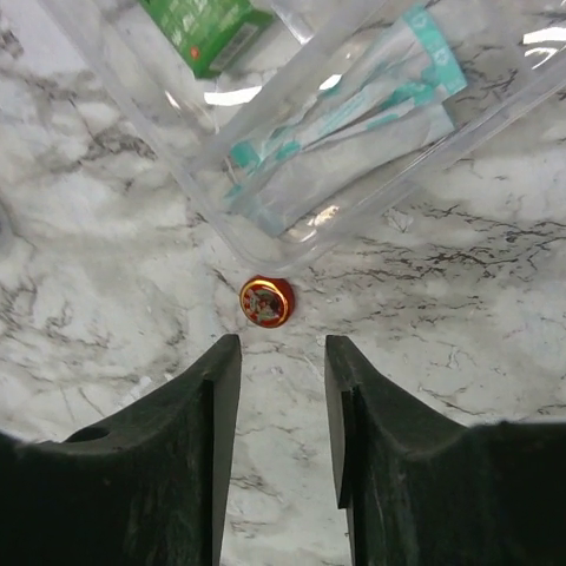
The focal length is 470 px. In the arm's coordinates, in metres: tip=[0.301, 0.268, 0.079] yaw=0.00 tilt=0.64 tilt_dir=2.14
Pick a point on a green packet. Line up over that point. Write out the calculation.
Green packet: pixel (209, 32)
Where the gripper would land: (339, 280)
Gap right in the picture: about -0.041 m
Gap up in the picture: about 0.095 m
Picture right, in the arm's axes = (cos(yaw), sin(yaw)) = (cos(0.00), sin(0.00)) = (1.000, 0.000)
Picture up, in the arm's axes = (-sin(yaw), cos(yaw)) = (0.000, 1.000)
Move = gap right * picture right + gap up * picture up = -0.041 * (1.000, 0.000) + 0.095 * (0.000, 1.000) = (-0.041, 0.095) m
Goal = tip + move = (0.301, 0.268) + (-0.041, 0.095) = (0.260, 0.363) m
Distance to move = sqrt((-0.041)^2 + 0.095^2) = 0.103 m
Lined up before the move (within 0.02 m)? 0.103 >= 0.02, so no
